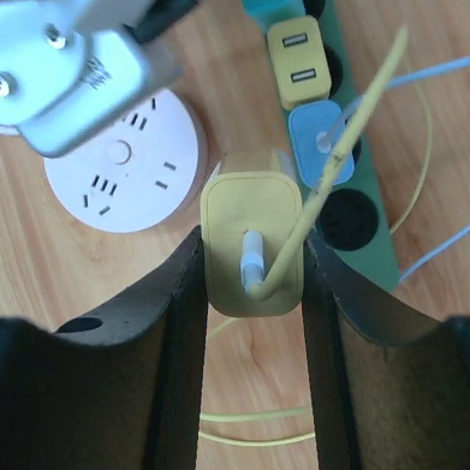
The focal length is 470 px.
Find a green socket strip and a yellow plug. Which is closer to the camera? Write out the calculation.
Green socket strip: pixel (374, 260), depth ~ 27.6 cm
Yellow plug: pixel (298, 58), depth ~ 22.8 cm
Comparison: 22.8 < 27.6
Closer: yellow plug
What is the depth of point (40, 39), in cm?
9.8
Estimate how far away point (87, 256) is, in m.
0.322
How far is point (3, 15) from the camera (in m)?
0.097
